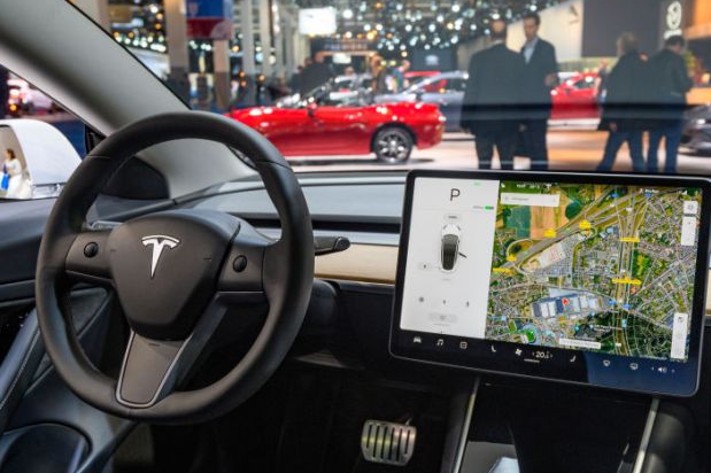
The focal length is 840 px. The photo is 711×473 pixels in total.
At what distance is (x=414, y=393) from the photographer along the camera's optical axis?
2.29 m

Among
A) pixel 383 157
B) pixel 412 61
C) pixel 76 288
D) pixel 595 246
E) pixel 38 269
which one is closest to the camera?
pixel 38 269

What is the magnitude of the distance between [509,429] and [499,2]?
7041mm

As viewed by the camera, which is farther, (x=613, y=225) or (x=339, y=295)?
(x=339, y=295)

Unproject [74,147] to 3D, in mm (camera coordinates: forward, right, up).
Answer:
(2203, -718, 226)

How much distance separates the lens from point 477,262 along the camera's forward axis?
67.8 inches

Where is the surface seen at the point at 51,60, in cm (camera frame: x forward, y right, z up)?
(196, -69, 40)

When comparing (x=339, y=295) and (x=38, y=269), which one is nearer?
(x=38, y=269)

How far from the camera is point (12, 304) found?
1983 mm

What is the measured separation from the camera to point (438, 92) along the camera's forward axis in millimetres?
6628

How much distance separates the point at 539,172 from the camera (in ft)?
5.45

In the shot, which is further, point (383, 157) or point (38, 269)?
point (383, 157)

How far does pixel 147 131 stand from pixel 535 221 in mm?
770

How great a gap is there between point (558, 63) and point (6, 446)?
15.6ft

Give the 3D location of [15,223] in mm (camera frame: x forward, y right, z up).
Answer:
(2001, -788, 29)

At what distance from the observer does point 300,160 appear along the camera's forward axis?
2.65 m

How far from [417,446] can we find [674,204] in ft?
3.44

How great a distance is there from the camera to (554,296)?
1.66 metres

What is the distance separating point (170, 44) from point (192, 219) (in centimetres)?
229

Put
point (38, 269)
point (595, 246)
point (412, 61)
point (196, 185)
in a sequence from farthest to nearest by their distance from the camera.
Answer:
point (412, 61) > point (196, 185) > point (595, 246) > point (38, 269)

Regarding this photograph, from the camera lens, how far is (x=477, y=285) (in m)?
1.73

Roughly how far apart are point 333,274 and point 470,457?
546mm

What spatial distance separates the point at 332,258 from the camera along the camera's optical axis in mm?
2146
